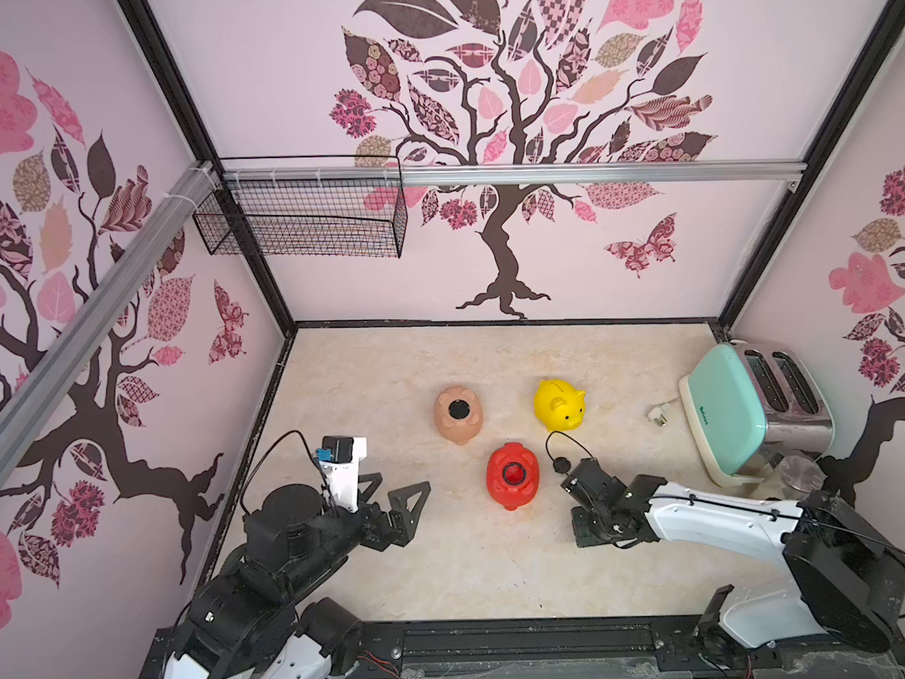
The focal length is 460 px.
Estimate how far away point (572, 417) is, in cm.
96.4
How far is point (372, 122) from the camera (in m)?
0.880
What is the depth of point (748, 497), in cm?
91.1
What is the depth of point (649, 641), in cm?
75.9
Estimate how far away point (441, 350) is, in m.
1.180
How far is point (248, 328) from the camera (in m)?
1.068
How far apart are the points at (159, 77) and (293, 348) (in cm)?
60.8
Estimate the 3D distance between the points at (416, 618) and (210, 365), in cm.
63.6
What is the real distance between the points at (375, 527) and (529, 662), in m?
0.390
